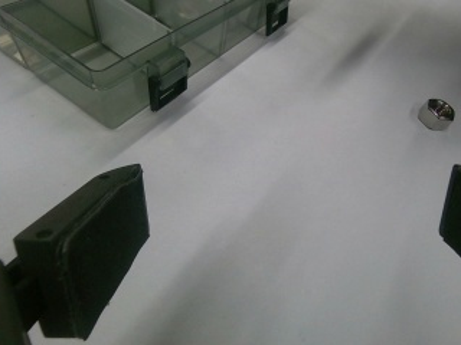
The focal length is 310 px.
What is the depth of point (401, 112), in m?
0.232
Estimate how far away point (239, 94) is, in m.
0.207
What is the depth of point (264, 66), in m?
0.228
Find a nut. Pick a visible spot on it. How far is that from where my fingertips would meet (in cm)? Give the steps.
Where the fingertips would meet: at (288, 178), depth ≈ 11.2 cm
Nut: at (435, 115), depth ≈ 21.9 cm
Forward = object depth - fingertip depth = 21.9 - 11.2 = 10.7 cm
Right of the fingertips ≈ 11.3 cm
Down from the fingertips ≈ -4.2 cm
Total distance = √(forward² + right² + down²) = √(10.7² + 11.3² + (-4.2)²) = 16.1 cm
